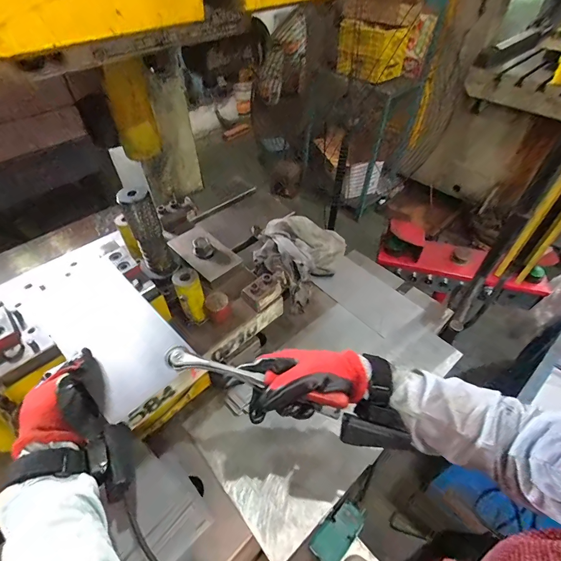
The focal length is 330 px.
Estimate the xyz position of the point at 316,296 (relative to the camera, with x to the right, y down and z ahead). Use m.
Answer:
(0.084, 0.038, 0.785)

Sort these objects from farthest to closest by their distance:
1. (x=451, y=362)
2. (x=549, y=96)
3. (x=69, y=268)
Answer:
1. (x=549, y=96)
2. (x=451, y=362)
3. (x=69, y=268)

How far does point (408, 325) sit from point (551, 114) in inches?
81.57

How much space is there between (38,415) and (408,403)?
0.39 metres

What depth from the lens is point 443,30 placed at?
2.05 meters

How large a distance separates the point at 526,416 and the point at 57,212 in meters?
1.90

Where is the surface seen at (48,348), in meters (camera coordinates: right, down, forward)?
(-0.308, 0.090, 0.440)

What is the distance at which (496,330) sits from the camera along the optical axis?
1.56m

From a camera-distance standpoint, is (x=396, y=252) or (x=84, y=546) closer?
(x=84, y=546)

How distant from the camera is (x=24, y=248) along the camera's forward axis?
1225 mm

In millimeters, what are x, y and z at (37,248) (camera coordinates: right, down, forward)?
(-900, -118, 1230)

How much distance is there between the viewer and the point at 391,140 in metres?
2.63

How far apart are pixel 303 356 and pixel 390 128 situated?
261.2 centimetres

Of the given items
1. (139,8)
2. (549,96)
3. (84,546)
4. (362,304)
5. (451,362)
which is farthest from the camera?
(549,96)

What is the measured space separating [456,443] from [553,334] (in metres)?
1.40

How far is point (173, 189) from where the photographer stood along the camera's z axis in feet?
3.35

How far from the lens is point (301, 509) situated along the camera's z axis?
1.652 feet

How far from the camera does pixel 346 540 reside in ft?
3.48

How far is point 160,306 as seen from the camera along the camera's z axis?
0.54 m

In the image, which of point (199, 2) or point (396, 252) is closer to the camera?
point (199, 2)

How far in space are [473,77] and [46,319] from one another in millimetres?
2786

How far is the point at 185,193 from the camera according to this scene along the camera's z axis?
106.0 cm

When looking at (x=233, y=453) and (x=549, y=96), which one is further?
(x=549, y=96)
